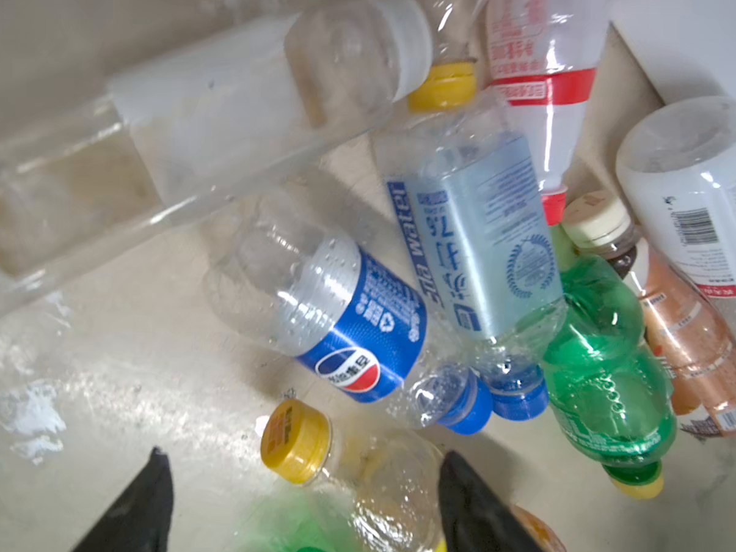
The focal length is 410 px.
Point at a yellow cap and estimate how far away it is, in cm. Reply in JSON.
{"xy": [297, 436], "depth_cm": 17.5}
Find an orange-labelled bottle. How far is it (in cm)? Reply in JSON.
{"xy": [716, 400], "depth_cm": 24.3}
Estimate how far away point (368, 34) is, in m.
0.15
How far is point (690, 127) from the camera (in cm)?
22.4
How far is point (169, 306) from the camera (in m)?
0.19
